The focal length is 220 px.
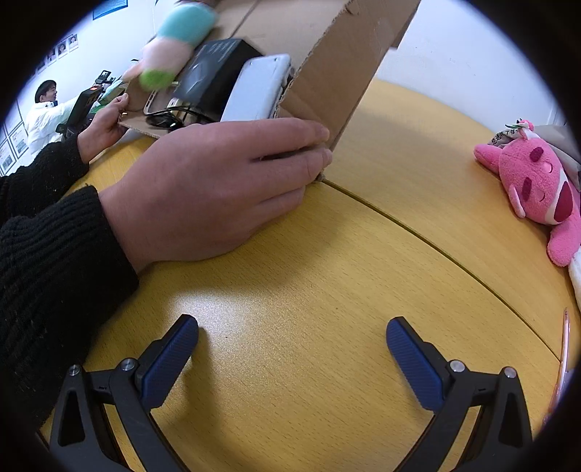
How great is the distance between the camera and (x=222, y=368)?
100 mm

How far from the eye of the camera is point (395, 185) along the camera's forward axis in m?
0.19

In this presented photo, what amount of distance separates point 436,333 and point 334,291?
0.229 ft

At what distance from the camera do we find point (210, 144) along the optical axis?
9.0 centimetres

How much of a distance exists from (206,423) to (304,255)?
4.53 inches

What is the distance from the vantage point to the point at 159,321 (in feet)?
0.37

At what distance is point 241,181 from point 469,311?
6.48 inches

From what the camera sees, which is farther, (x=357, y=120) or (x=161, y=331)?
(x=357, y=120)

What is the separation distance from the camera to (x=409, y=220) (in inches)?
6.32

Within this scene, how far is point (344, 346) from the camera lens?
0.351 ft

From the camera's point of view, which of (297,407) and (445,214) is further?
(445,214)

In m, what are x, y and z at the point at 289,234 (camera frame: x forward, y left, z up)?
(0.151, 0.001, 0.011)

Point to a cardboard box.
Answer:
[337,73]

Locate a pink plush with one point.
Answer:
(537, 189)

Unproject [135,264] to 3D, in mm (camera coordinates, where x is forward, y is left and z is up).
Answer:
(111, 93, -8)

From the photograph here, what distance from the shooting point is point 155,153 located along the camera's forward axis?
9.2cm

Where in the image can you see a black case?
(214, 73)

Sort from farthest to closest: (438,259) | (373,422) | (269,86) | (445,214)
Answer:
1. (445,214)
2. (438,259)
3. (269,86)
4. (373,422)

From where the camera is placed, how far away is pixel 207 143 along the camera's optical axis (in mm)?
90

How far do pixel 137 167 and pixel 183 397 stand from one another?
12.4 cm
